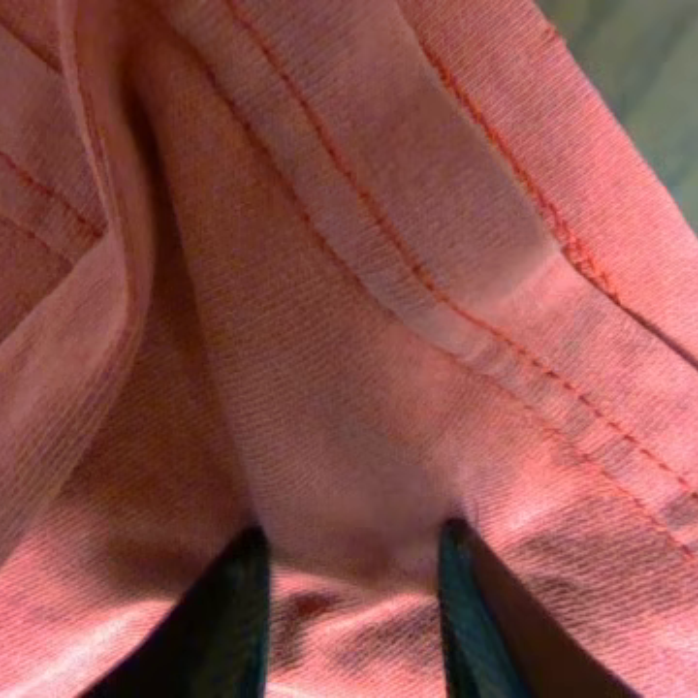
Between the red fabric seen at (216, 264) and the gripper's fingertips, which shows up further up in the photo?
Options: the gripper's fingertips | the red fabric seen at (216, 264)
the red fabric seen at (216, 264)
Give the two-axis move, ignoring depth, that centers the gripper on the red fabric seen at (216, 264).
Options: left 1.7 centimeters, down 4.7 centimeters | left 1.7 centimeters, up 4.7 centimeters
left 1.7 centimeters, up 4.7 centimeters
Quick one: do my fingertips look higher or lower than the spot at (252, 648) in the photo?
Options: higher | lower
higher
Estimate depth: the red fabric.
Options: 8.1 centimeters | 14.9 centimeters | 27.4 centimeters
8.1 centimeters
